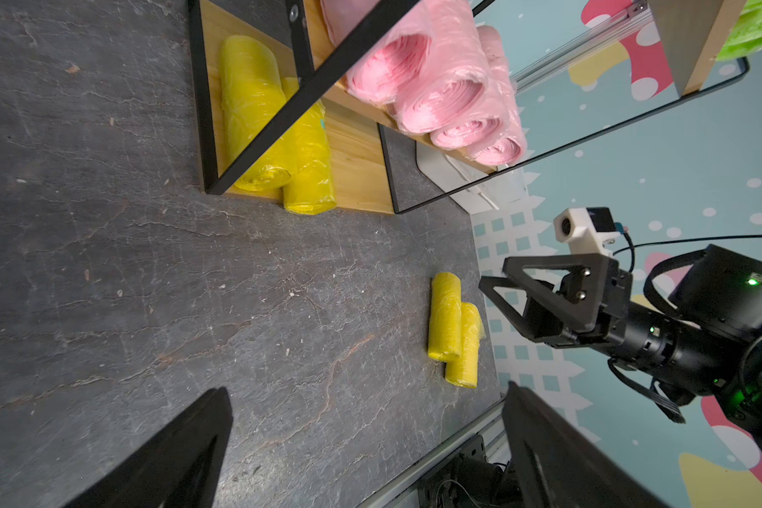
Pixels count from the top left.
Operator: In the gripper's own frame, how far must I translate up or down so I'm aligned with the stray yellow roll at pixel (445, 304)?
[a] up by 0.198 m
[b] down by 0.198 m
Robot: b
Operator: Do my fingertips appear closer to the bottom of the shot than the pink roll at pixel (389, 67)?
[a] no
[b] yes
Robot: b
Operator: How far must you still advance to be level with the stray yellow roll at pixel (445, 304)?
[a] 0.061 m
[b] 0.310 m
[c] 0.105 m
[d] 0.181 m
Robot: b
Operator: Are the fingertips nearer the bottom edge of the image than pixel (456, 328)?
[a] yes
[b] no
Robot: a
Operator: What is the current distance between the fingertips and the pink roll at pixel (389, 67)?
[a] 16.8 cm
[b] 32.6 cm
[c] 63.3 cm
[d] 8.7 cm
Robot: a
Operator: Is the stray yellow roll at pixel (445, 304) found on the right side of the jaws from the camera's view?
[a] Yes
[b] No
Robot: a
